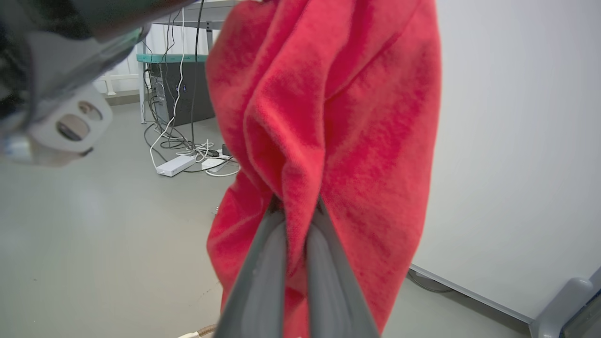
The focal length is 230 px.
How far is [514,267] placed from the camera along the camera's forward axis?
512mm

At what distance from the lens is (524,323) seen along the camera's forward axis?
58.2cm

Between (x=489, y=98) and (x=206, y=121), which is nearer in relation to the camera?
(x=489, y=98)

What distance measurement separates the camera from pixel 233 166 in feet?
4.20

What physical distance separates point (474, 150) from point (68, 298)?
1.06 m

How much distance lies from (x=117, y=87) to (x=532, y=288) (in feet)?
10.48

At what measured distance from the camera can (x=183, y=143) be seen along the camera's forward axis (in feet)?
4.92

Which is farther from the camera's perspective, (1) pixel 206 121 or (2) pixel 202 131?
(1) pixel 206 121

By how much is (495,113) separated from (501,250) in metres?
0.32

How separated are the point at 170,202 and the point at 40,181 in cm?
67.7

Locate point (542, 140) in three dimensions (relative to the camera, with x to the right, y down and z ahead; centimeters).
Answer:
(46.7, -5.2, 41.5)

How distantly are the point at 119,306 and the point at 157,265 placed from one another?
0.460ft

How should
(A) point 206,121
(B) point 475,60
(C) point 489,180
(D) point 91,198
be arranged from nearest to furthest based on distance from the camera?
(B) point 475,60
(C) point 489,180
(D) point 91,198
(A) point 206,121

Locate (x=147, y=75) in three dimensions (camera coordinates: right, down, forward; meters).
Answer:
(-1.077, -0.658, 1.616)

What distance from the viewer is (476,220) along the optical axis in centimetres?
52.9

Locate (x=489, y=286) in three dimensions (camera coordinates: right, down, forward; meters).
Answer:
(0.485, 0.302, 0.559)

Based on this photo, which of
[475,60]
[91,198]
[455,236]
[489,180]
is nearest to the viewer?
[475,60]

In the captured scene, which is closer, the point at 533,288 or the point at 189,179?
the point at 533,288

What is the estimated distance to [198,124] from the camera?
1932 millimetres

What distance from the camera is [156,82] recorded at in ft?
5.16

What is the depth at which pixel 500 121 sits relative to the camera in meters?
0.44

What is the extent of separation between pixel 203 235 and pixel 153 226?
19.1 centimetres

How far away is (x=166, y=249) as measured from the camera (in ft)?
2.42
